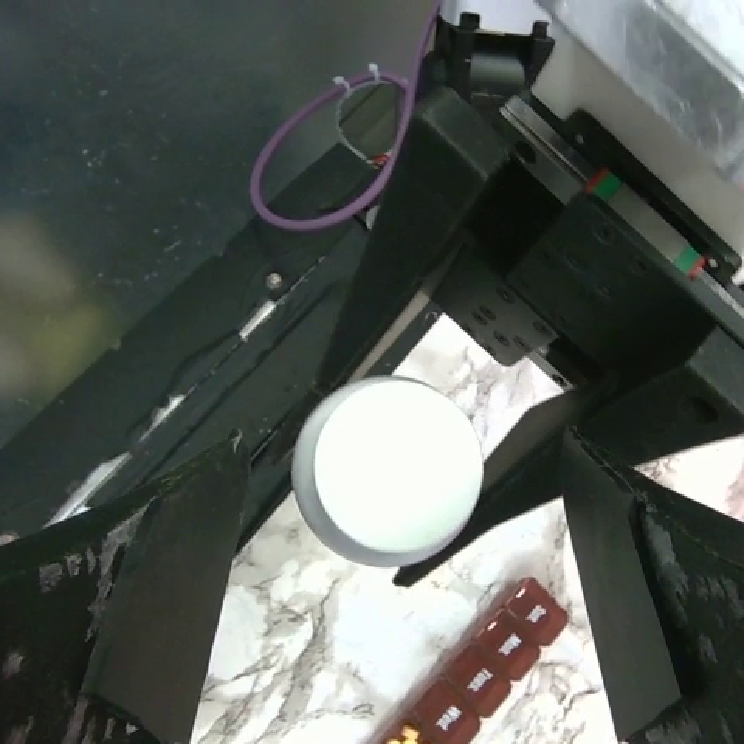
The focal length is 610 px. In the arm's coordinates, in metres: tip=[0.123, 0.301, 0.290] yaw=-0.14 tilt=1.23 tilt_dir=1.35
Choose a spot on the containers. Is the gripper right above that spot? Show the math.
Containers: pixel (496, 657)
Spot straight below the gripper: (400, 455)
Offset right in the picture ≈ 0.107 m
Offset up in the picture ≈ -0.070 m
Picture right, in the arm's axes = (cos(yaw), sin(yaw)) = (cos(-0.14), sin(-0.14)) = (0.990, -0.140)
Picture up, in the arm's axes = (-sin(yaw), cos(yaw)) = (0.140, 0.990)
Move = offset right · picture right + offset up · picture up = 0.107 · (0.990, -0.140) + (-0.070) · (0.140, 0.990) = (0.096, -0.084) m
Target = tip + move = (0.123, 0.301) + (0.096, -0.084) = (0.219, 0.217) m
Length of the move = √(0.096² + (-0.084)²) = 0.128 m
Lined up (within 0.02 m)? 0.128 ≥ 0.02, so no
